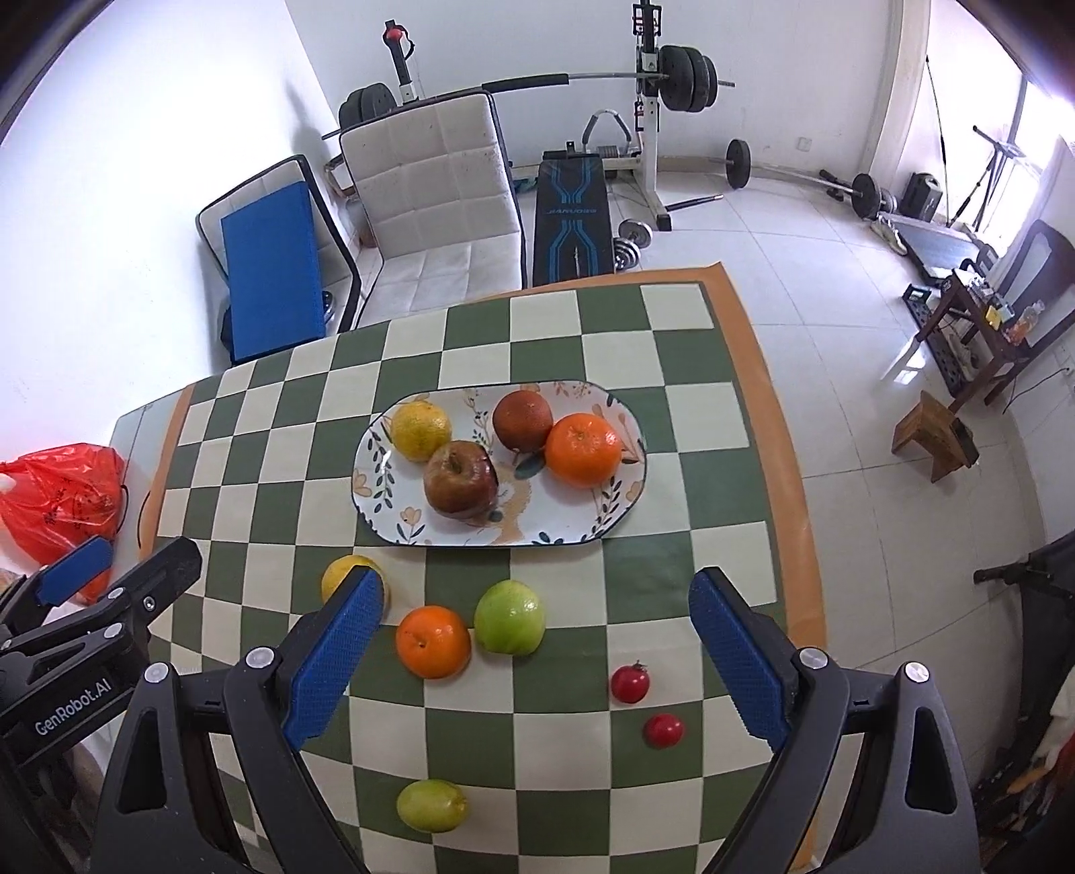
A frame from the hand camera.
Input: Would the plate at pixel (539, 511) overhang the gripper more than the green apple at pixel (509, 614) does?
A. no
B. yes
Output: B. yes
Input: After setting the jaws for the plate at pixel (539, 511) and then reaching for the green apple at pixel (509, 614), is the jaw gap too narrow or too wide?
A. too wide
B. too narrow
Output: A. too wide
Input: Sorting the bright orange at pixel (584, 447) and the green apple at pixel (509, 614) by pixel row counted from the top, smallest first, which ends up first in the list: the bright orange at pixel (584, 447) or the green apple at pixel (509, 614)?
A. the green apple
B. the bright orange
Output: B. the bright orange
